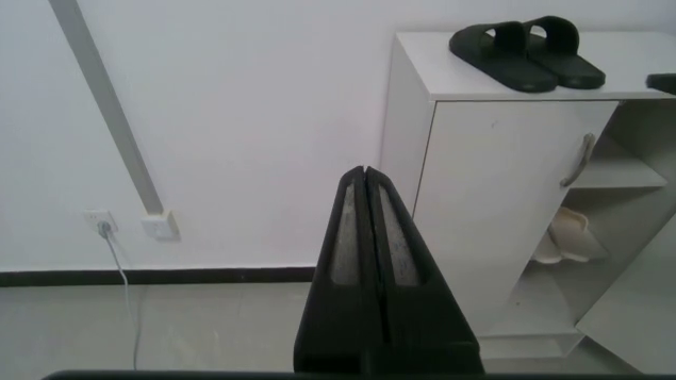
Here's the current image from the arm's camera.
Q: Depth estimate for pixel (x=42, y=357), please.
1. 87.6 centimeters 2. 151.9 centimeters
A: 1.
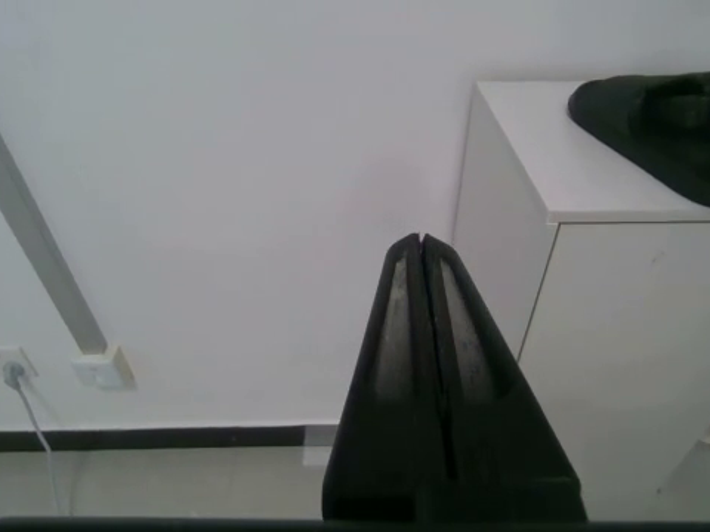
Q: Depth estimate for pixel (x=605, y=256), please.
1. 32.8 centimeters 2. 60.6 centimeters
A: 1.
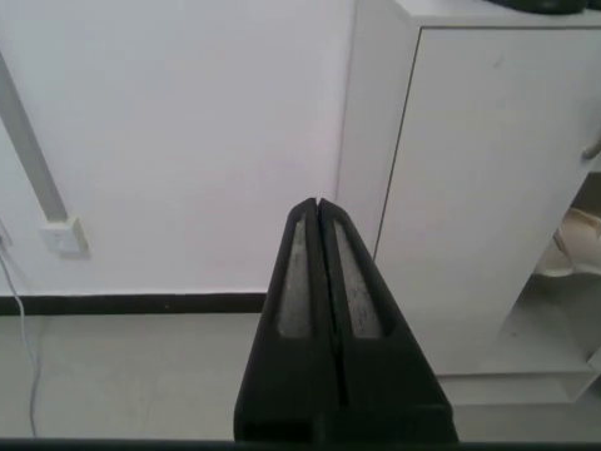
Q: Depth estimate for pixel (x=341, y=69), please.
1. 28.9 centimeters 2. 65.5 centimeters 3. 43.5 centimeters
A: 2.
